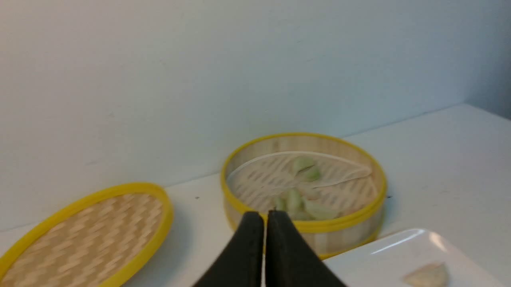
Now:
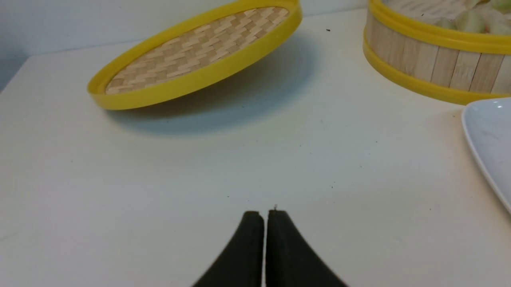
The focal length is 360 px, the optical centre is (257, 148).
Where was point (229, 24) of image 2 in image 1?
[111, 208]
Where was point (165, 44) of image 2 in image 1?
[51, 231]
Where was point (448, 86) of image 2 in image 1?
hidden
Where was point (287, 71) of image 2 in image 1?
[167, 247]
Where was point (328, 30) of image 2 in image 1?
[197, 198]
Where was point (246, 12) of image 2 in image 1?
[125, 196]
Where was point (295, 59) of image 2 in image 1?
[172, 231]
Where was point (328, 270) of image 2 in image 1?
on the gripper
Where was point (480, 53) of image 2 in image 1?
hidden
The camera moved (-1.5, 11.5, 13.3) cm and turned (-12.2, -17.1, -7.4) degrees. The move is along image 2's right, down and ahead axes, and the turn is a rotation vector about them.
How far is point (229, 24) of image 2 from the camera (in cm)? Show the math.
Same point in image 1: (111, 208)
Lens distortion: small
Corrected for the turn = (111, 208) rotated by (12.2, 17.1, 7.4) degrees = (225, 118)
Disparity in y = 118 - 24 = 94 px
Pixels from centre = 118 - 148 = -30 px
Depth = (focal length × move down - pixels from centre × move ahead) / disparity = (360 × 11.5 - (-30) × 13.3) / 94 = (4140 - (-399)) / 94 = 4539 / 94 = 48.3 cm
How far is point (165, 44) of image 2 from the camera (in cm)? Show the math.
Same point in image 1: (51, 231)
Lens distortion: small
Corrected for the turn = (51, 231) rotated by (12.2, 17.1, 7.4) degrees = (175, 131)
Disparity in y = 131 - 44 = 87 px
Pixels from centre = 131 - 148 = -17 px
Depth = (focal length × move down - pixels from centre × move ahead) / disparity = (360 × 11.5 - (-17) × 13.3) / 87 = (4140 - (-226.1)) / 87 = 4366.1 / 87 = 50.2 cm
